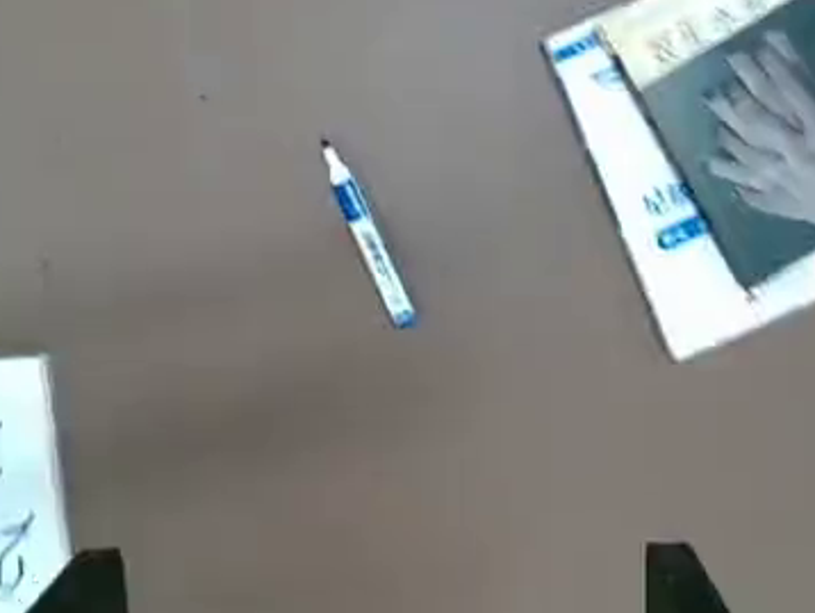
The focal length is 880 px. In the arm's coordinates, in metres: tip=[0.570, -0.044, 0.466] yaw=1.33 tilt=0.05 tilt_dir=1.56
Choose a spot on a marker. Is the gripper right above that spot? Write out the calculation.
Marker: at (344, 190)
Where the gripper would land: (399, 252)
Error right in the picture ≈ -0.035 m
Error up in the picture ≈ 0.044 m
Picture right, in the arm's axes = (cos(yaw), sin(yaw)) = (cos(1.33), sin(1.33)) = (0.238, 0.971)
Picture up, in the arm's axes = (-sin(yaw), cos(yaw)) = (-0.971, 0.238)
Move = error right * picture right + error up * picture up = -0.035 * (0.238, 0.971) + 0.044 * (-0.971, 0.238) = (-0.051, -0.024) m
Goal = tip + move = (0.570, -0.044) + (-0.051, -0.024) = (0.519, -0.068) m
Length of the move = sqrt((-0.051)^2 + (-0.024)^2) = 0.056 m
Lined up (within 0.02 m)? 0.056 >= 0.02, so no
